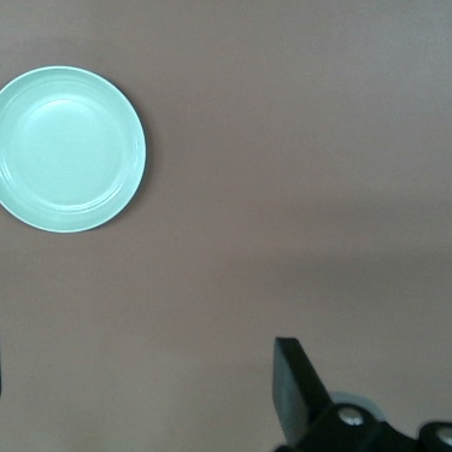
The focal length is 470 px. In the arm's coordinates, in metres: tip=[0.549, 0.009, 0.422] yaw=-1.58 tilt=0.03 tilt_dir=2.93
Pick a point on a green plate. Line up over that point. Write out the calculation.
Green plate: pixel (62, 151)
Where the gripper would land: (161, 177)
Offset right in the picture ≈ -0.122 m
Offset up in the picture ≈ 0.034 m
Picture right, in the arm's axes = (cos(yaw), sin(yaw)) = (cos(-1.58), sin(-1.58)) = (-0.009, -1.000)
Picture up, in the arm's axes = (-sin(yaw), cos(yaw)) = (1.000, -0.009)
Move = offset right × picture right + offset up × picture up = -0.122 × (-0.009, -1.000) + 0.034 × (1.000, -0.009) = (0.035, 0.122) m
Target = tip + move = (0.549, 0.009) + (0.035, 0.122) = (0.584, 0.131) m
Distance to move = √(0.035² + 0.122²) = 0.127 m
Already lined up (within 0.02 m)? 0.127 ≥ 0.02, so no
